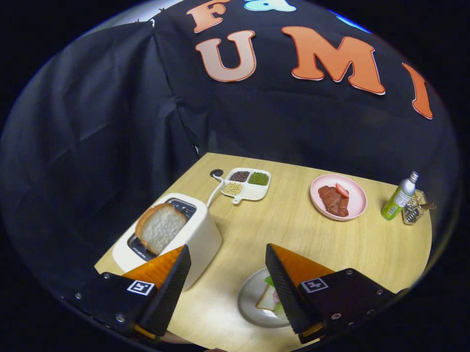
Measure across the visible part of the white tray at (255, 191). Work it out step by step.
Actual size ≈ 15.4 cm
Edges: (223, 183), (267, 189)
Size in the image = √((267 − 223)² + (189 − 183)²) = 44 px
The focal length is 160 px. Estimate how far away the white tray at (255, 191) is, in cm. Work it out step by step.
Depth = focal length × actual size ÷ size in the image = 160 × 15.4 ÷ 44 = 56.0 cm
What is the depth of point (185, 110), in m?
0.845
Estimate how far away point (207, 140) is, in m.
0.989
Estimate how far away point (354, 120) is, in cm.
41.9
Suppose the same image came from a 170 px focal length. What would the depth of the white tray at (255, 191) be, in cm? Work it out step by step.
Depth = focal length × actual size ÷ size in the image = 170 × 15.4 ÷ 44 = 59.5 cm
